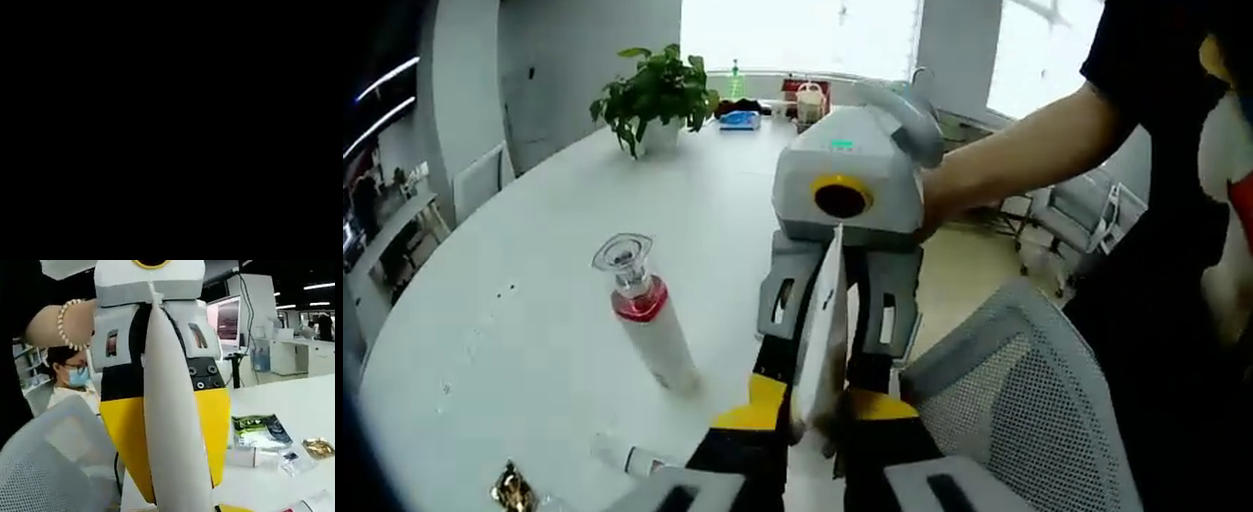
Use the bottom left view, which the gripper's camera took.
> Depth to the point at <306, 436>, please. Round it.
0.32 metres.
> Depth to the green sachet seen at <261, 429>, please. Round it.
0.38 metres.
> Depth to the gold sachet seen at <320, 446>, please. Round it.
0.27 metres.
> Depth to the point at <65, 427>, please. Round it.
0.31 metres.
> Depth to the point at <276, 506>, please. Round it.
0.19 metres.
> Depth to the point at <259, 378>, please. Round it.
3.40 metres.
